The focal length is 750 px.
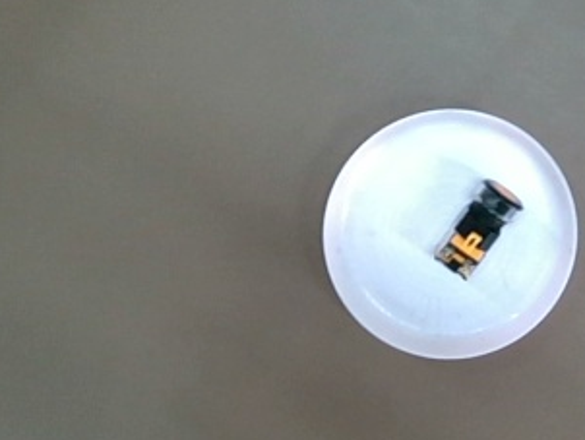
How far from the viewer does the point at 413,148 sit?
544 millimetres

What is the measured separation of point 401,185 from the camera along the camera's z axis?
55.3cm

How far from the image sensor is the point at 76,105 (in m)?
0.595

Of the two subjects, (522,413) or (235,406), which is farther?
(235,406)

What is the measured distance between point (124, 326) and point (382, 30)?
0.999 feet

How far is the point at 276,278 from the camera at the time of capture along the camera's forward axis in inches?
23.08

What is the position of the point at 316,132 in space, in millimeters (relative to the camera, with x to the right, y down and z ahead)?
(19, -64, 563)

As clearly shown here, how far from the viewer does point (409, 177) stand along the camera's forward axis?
550mm

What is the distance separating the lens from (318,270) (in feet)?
1.900

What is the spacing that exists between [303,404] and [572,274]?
0.771ft

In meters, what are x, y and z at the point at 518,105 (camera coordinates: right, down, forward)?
(0.163, -0.083, 0.532)

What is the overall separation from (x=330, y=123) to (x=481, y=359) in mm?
215

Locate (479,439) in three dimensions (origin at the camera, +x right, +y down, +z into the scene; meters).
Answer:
(0.148, 0.175, 0.575)

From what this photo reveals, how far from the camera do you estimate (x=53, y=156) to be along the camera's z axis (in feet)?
1.982

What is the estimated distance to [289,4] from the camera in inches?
21.78

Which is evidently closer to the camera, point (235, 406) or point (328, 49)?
point (328, 49)

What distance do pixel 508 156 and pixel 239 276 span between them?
22.4cm

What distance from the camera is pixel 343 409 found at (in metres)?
0.592

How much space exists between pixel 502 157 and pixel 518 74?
0.060 metres

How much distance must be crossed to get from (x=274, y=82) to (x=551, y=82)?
0.201 metres
